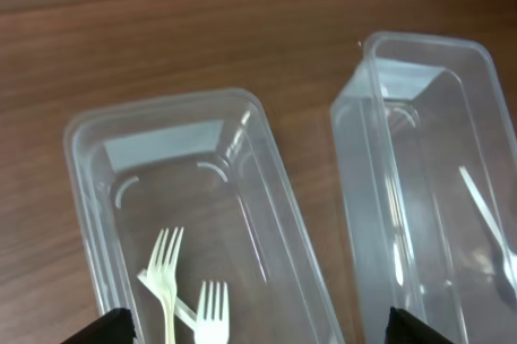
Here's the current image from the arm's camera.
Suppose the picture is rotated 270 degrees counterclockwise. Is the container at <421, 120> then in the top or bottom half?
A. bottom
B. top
A. bottom
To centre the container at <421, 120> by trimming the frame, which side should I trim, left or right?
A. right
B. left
B. left
